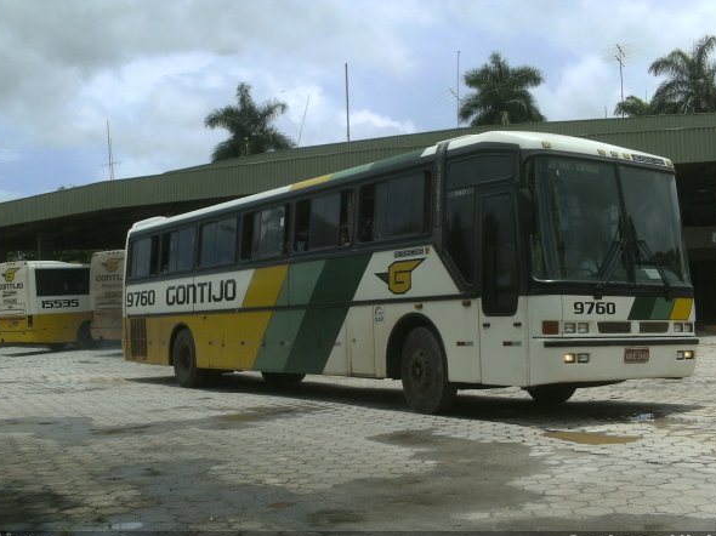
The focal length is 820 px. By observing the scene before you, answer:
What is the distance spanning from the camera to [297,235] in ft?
40.7

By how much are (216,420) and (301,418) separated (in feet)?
3.54

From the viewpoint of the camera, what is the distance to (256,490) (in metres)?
6.10

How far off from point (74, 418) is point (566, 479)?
6.88 m

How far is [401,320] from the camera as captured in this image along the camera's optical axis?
10305mm

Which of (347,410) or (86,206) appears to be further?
(86,206)

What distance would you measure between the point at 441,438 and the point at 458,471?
155cm

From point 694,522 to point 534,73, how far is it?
44.2 metres

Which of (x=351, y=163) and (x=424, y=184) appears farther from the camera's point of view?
(x=351, y=163)

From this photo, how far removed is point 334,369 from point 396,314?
1694 mm

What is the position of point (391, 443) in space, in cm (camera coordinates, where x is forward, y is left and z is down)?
(805, -33, 172)

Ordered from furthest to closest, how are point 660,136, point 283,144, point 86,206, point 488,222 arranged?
point 283,144 > point 86,206 > point 660,136 > point 488,222

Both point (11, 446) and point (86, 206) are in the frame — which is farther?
point (86, 206)

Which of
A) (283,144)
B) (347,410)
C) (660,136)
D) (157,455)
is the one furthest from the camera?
(283,144)

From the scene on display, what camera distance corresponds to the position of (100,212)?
32618mm

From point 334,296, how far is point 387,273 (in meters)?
1.31

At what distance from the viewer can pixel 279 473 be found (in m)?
6.70

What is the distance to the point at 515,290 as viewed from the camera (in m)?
8.76

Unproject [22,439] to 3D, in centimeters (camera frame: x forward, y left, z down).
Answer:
(888, 364, 186)

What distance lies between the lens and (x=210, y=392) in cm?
1461

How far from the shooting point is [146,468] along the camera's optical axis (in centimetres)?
704

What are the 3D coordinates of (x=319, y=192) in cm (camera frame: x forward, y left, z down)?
(1192, 56, -110)

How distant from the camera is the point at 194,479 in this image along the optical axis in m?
6.56
